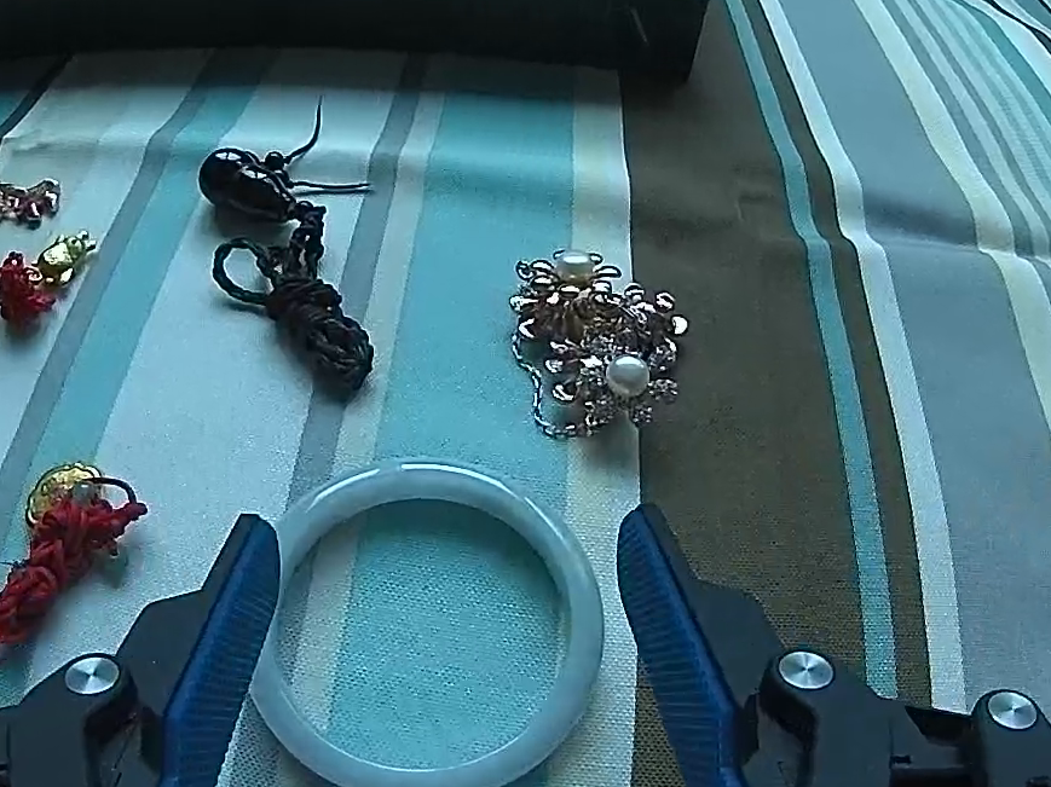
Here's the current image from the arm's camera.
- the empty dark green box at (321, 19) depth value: 24.3 cm
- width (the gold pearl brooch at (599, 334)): 4.2 cm
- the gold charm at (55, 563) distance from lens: 13.5 cm
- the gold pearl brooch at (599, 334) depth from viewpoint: 17.0 cm
